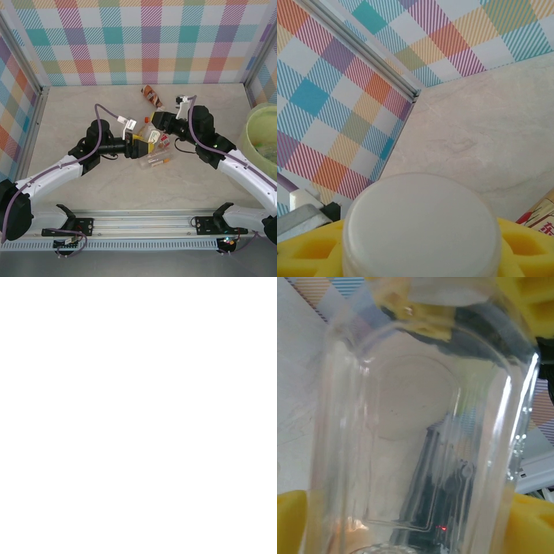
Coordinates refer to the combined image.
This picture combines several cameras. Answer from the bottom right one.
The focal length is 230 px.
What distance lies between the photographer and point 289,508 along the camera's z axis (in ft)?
0.243

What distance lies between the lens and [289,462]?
0.319m

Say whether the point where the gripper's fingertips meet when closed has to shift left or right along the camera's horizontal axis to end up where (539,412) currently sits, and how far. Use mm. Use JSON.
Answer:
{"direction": "right", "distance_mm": 333}

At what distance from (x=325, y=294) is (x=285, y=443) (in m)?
0.497

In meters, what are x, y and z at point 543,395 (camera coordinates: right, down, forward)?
(0.323, -0.052, 0.601)

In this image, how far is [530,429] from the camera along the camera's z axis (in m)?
0.645

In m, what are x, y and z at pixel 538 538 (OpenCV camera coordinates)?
(0.034, 0.035, 0.066)

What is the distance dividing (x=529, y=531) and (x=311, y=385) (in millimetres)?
455

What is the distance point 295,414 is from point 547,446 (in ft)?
2.103

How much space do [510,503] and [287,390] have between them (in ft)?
1.348

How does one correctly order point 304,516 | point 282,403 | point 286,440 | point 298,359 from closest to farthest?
point 304,516 < point 286,440 < point 282,403 < point 298,359

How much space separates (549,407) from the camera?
61.2cm

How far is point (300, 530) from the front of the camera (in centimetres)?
8.4

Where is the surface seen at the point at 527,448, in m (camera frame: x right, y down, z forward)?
(0.317, 0.094, 0.668)

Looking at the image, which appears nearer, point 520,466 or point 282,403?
point 282,403

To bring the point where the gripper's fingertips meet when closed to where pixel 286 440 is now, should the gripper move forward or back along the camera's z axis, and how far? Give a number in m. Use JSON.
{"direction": "forward", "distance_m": 0.242}

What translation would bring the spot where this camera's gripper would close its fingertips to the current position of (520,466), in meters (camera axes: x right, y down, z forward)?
(0.189, 0.053, 0.314)

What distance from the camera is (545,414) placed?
2.039ft

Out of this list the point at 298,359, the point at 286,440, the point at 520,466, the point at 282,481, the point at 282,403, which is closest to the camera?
the point at 282,481

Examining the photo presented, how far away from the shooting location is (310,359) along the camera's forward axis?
0.484m

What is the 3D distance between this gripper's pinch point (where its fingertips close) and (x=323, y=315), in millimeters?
698

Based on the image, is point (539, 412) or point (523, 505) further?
point (539, 412)

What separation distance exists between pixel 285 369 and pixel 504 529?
450 mm

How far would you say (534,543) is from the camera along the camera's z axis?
6.8 cm

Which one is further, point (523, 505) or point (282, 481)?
point (282, 481)

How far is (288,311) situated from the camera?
519mm
